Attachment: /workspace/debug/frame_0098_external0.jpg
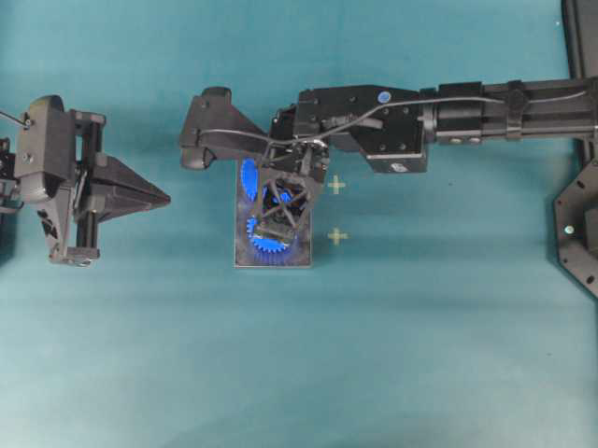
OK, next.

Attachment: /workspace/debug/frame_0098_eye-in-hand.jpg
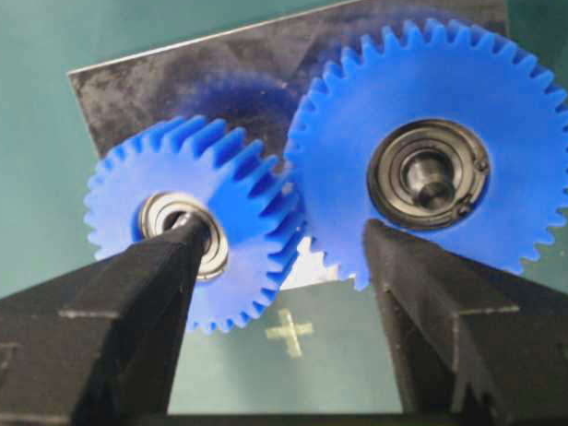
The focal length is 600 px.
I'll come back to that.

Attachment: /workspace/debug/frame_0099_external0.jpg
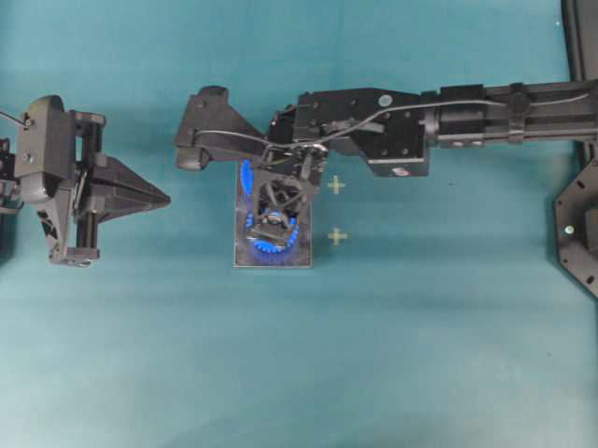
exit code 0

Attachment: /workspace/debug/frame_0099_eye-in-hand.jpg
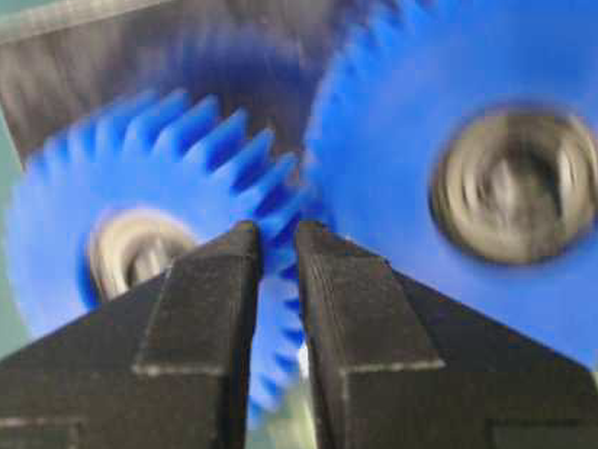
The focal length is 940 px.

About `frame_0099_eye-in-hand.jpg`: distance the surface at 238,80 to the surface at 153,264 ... 6.4 centimetres
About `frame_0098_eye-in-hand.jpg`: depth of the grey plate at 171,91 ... 21.2 centimetres
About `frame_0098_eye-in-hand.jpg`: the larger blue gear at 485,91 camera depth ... 16.1 centimetres
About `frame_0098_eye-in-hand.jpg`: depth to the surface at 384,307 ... 14.4 centimetres
